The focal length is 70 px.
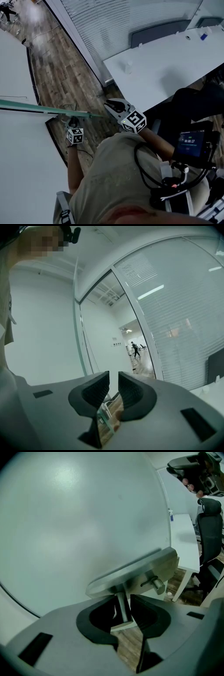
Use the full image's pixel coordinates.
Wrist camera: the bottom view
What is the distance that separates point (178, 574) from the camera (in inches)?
31.13

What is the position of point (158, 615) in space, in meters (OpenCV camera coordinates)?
(0.040, 0.047, 0.040)

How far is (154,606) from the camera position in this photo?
5.1 cm

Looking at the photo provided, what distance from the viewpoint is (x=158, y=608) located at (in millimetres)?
46

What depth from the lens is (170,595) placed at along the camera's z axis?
2.204ft

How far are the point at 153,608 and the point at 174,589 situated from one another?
115.2 cm

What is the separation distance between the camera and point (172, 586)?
742mm

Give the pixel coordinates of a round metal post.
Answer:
(123, 605)

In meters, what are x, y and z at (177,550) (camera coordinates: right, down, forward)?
(0.529, -0.114, 0.374)

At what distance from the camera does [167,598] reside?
67.2 centimetres

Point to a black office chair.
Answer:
(209, 547)

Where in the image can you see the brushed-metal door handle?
(133,570)

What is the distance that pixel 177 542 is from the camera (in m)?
0.422

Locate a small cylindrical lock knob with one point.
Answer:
(156, 582)

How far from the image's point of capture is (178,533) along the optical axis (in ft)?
1.614
